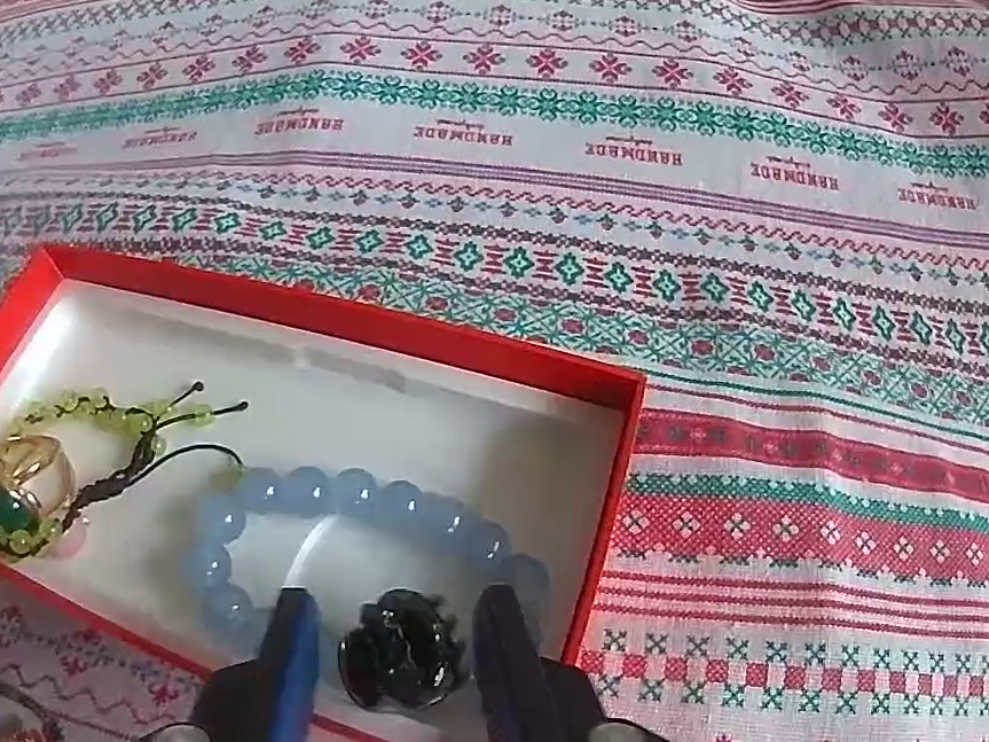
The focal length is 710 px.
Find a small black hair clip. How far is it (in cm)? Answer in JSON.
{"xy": [402, 647], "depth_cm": 12.0}
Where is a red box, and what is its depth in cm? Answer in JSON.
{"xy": [351, 309], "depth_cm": 17.1}
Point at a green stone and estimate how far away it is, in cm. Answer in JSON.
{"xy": [8, 508], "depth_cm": 15.9}
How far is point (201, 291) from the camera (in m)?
0.188
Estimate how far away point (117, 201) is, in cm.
26.6
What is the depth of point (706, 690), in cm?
16.3
